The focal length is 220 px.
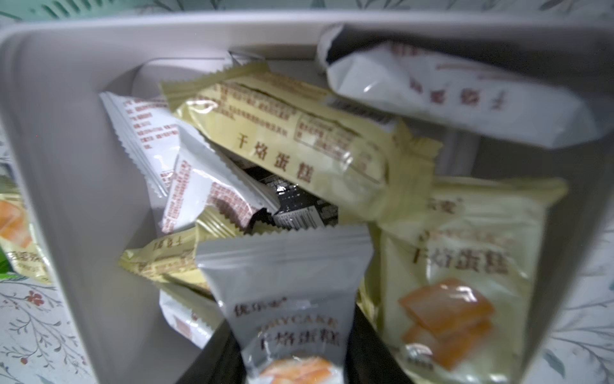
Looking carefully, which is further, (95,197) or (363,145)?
(95,197)

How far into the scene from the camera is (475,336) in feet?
0.25

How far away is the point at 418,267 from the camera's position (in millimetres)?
77

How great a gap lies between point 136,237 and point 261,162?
109 mm

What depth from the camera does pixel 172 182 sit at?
98 millimetres

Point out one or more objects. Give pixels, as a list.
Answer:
- whitish-silver packet (282, 285)

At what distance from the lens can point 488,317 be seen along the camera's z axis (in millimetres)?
74

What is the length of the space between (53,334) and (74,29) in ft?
0.88

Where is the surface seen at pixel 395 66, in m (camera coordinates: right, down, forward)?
(0.027, -0.031, 0.058)

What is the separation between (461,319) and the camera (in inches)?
2.96

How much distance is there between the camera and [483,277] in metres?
0.07

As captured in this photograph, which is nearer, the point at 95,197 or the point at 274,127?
the point at 274,127

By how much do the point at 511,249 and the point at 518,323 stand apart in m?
0.02

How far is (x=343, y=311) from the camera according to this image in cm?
6.8

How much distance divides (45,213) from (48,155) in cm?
2.2

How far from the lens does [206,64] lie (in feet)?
0.35

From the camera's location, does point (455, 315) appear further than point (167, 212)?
No

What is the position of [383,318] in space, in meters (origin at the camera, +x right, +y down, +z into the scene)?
(0.034, 0.048, 0.084)
